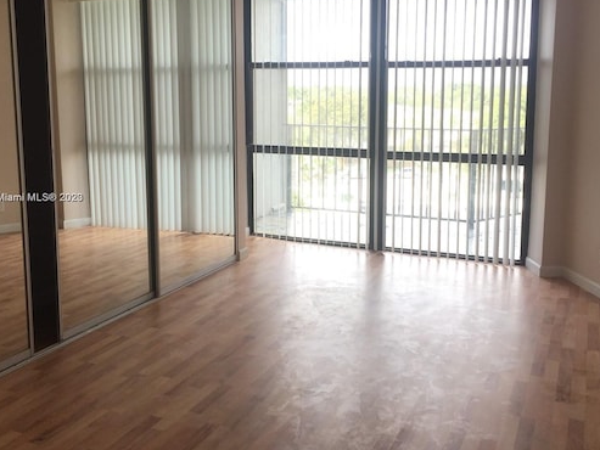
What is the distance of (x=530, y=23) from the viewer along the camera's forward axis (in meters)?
5.41

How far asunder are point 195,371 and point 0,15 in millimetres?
2205

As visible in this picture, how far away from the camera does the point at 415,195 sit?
607 cm

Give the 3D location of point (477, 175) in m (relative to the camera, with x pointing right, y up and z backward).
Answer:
(1.63, 0.45, -5.76)

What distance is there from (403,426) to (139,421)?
1260 mm

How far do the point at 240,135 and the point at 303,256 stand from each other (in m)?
1.33

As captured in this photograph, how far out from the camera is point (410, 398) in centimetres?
330

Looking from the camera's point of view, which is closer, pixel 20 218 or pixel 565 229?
pixel 20 218

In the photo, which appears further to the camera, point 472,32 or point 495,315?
point 472,32

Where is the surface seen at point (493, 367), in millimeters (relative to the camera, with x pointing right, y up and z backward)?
(1112, -820, -3647)

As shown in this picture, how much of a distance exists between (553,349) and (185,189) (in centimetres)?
296

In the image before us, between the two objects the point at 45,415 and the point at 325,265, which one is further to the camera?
the point at 325,265

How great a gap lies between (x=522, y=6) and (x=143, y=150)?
3412 mm

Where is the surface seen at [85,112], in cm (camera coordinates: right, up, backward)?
(-138, 73, -410)

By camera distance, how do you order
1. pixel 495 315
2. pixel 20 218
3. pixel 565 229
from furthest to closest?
1. pixel 565 229
2. pixel 495 315
3. pixel 20 218

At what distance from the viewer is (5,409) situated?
3.21 m

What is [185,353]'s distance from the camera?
390cm

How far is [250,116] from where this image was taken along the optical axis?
675 cm

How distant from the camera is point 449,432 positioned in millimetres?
2968

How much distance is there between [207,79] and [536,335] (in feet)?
10.5

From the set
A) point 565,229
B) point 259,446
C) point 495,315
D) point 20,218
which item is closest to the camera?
point 259,446

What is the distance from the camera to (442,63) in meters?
5.66

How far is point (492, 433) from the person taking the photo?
295cm
